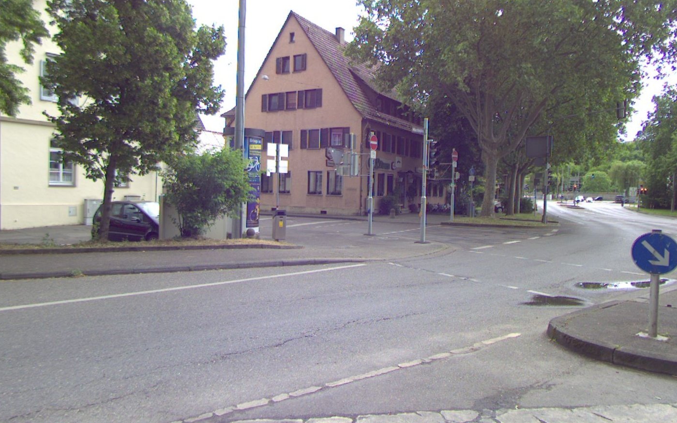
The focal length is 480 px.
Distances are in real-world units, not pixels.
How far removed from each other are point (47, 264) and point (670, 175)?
83379mm

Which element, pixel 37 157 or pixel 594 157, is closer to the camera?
pixel 37 157

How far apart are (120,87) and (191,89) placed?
1679 mm

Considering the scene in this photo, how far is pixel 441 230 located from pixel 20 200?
1866 centimetres

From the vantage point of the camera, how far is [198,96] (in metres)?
11.3

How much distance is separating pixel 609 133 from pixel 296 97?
91.1 feet

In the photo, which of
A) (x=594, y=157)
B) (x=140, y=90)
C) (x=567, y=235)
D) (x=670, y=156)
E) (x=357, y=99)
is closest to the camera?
(x=140, y=90)

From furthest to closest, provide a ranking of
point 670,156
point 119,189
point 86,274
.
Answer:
point 670,156 → point 119,189 → point 86,274

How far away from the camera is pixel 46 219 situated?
2098 centimetres

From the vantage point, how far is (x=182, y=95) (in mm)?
11718

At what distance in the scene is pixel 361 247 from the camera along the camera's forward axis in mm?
13485

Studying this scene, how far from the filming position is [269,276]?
27.9 feet

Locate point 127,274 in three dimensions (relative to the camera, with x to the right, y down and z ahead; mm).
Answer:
(-3594, 1032, 7954)

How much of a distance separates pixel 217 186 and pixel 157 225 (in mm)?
2584

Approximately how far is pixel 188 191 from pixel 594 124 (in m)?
33.2

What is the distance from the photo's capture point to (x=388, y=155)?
36734 mm

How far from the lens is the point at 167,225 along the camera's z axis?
13291mm

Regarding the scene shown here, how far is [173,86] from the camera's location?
11.5 m

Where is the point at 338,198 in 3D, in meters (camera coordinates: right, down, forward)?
(-0.08, -0.86, 33.31)

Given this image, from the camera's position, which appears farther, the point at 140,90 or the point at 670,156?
the point at 670,156

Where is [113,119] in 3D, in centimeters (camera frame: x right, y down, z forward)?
(-489, -191, 1004)

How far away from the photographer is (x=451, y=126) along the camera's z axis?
33484 mm

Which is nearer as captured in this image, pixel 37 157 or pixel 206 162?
pixel 206 162
